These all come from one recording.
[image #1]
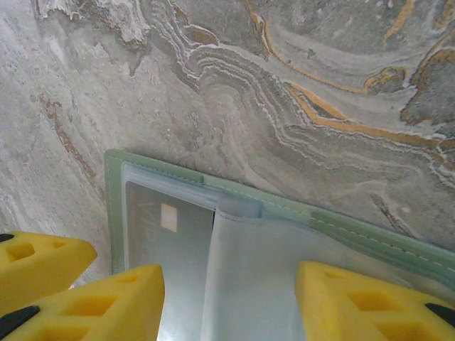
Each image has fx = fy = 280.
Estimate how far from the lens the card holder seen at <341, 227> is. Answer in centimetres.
8.6 cm

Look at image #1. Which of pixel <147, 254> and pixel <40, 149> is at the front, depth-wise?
Pixel <147, 254>

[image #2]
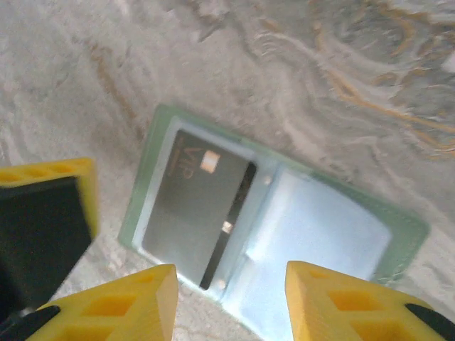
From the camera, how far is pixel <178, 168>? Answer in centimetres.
17.9 cm

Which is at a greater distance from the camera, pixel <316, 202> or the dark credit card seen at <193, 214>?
The dark credit card seen at <193, 214>

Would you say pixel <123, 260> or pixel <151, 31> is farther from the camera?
Pixel <123, 260>

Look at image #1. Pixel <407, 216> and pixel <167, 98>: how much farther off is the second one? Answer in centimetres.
4.2 cm

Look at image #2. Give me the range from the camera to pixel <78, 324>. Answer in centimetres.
5.9 cm

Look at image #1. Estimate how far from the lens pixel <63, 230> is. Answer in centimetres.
19.9 cm

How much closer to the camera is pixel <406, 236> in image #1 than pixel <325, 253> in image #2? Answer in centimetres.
7.2 cm

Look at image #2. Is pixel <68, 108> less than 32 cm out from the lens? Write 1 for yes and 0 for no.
1

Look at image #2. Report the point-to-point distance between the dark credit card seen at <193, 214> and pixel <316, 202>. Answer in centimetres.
7.6 cm

